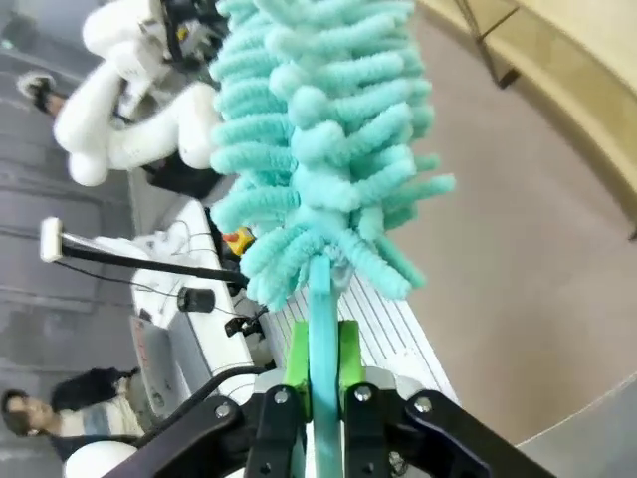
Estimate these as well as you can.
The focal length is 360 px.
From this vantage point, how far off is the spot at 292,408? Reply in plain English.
In camera coordinates, the spot at 292,408 has a depth of 9.2 centimeters.
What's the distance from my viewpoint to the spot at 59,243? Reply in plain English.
As far as I can tell, the spot at 59,243 is 46.2 centimeters from the camera.
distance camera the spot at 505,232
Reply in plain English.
As far as I can tell, the spot at 505,232 is 59.6 centimeters from the camera.
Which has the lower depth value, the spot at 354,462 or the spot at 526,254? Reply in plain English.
Out of the spot at 354,462 and the spot at 526,254, closest to the camera is the spot at 354,462.
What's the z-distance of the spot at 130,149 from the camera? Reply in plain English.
Seen from the camera, the spot at 130,149 lies at a depth of 88.0 centimeters.
